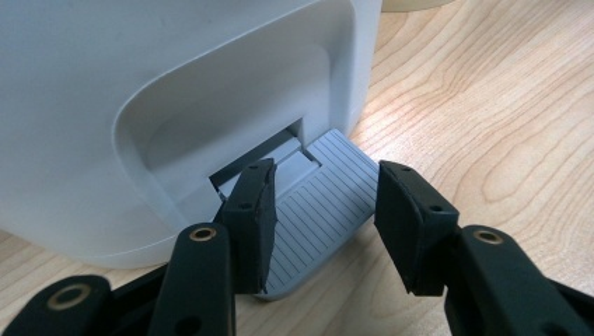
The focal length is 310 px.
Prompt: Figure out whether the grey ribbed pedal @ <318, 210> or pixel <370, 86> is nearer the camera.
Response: The grey ribbed pedal @ <318, 210>.

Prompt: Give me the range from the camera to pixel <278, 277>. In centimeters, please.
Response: Around 9.2 centimeters.

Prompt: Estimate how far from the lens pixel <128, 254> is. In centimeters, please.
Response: Around 9.7 centimeters.

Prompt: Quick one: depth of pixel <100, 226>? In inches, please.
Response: Around 3.2 inches.

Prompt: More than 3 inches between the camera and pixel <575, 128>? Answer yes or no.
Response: Yes.

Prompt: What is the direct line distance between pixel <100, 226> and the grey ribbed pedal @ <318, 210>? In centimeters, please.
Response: Around 6.3 centimeters.

